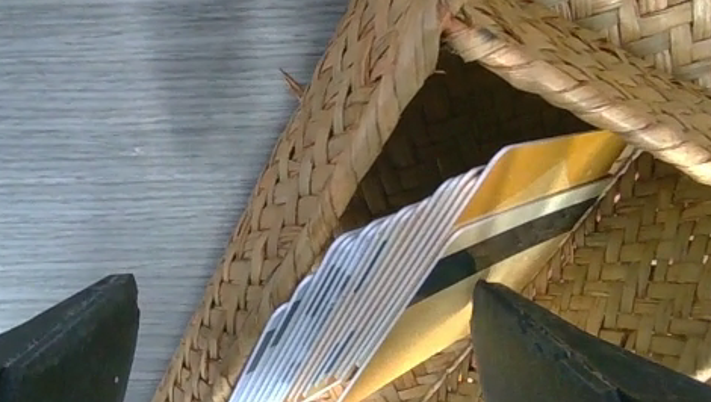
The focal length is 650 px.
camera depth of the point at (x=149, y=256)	19.0 cm
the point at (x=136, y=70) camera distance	15.7 cm
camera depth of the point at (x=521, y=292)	18.3 cm
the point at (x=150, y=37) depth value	15.2 cm
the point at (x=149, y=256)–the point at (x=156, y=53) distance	6.4 cm
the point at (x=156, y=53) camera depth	15.5 cm
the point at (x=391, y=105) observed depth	10.4 cm
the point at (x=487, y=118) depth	15.7 cm
